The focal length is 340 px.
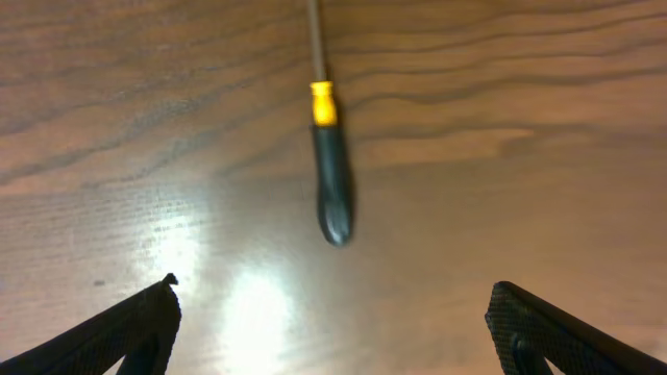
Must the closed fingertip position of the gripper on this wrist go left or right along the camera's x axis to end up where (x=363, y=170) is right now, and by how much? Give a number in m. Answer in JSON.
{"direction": "right", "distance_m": 0.021}

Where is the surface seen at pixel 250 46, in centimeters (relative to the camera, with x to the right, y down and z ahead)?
(-4.4, -7.6, 18.4)

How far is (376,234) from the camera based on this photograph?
0.23m

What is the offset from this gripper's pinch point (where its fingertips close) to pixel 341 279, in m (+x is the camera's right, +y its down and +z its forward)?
(0.008, 0.032, 0.147)

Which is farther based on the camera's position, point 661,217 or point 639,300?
point 639,300

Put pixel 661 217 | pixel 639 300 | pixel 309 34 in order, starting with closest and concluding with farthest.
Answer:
pixel 309 34 < pixel 661 217 < pixel 639 300

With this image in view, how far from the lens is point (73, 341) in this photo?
6.4cm

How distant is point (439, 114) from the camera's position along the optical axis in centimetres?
20.7

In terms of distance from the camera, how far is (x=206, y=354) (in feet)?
0.83

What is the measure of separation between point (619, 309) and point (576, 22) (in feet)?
0.78

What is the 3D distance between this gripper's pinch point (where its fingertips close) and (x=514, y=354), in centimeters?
4.7

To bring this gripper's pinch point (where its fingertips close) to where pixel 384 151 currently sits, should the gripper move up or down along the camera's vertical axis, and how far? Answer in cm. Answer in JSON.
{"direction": "up", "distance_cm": 5.6}

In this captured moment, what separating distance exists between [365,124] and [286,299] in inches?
5.33

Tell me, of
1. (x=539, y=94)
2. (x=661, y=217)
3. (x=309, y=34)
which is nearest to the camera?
(x=309, y=34)

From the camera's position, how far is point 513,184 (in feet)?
0.75

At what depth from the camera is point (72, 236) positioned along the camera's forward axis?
0.690ft

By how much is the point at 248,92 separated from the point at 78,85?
0.09 m

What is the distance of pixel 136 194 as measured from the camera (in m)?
0.20

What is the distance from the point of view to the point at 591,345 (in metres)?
0.06

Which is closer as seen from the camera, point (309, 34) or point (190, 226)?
point (309, 34)

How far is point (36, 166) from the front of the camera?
0.635 ft

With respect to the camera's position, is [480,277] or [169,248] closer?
[169,248]

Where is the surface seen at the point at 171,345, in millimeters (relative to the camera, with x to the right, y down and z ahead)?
(-45, 45, 95)

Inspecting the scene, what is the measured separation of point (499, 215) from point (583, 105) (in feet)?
0.28

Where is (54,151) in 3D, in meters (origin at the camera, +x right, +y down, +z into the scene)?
(-0.158, -0.020, 0.192)

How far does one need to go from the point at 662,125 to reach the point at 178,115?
0.31 m

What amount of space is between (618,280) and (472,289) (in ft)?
0.41
